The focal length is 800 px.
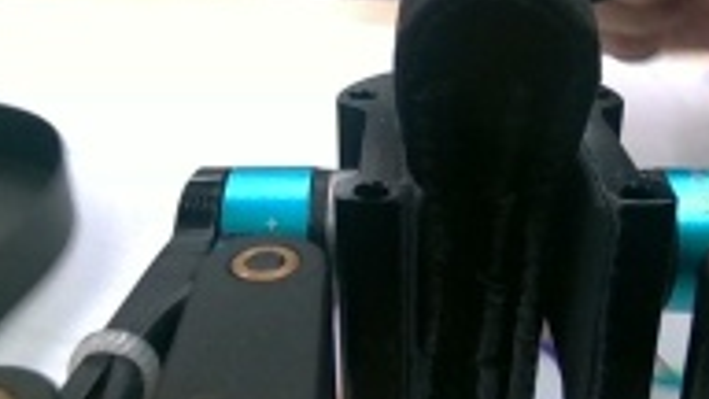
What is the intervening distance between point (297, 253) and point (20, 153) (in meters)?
0.32

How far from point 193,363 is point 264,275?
13 millimetres

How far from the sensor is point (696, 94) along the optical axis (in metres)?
0.45

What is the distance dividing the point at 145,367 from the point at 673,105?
418 millimetres

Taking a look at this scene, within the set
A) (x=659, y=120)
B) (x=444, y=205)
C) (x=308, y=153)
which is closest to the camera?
(x=444, y=205)

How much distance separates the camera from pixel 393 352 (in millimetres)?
88

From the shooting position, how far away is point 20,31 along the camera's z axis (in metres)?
0.52

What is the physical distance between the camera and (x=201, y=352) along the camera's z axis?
6.5cm

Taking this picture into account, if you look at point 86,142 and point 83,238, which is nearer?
point 83,238

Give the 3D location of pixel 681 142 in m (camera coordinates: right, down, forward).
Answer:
(0.167, -0.029, 0.399)

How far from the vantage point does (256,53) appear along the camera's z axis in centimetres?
48.9

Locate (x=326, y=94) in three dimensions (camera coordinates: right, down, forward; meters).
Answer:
(-0.015, -0.059, 0.441)

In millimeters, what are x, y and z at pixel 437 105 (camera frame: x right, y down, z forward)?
(8, -10, 80)

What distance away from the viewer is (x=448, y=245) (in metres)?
0.09

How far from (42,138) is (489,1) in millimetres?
311

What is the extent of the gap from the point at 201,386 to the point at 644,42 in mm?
304

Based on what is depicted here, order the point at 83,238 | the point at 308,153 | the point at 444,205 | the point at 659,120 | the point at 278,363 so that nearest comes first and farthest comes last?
the point at 278,363, the point at 444,205, the point at 83,238, the point at 308,153, the point at 659,120

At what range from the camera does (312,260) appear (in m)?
0.08

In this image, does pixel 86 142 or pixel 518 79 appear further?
pixel 86 142

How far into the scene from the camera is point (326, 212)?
88 millimetres

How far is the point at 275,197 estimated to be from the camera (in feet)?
0.30

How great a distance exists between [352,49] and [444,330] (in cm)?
41.8
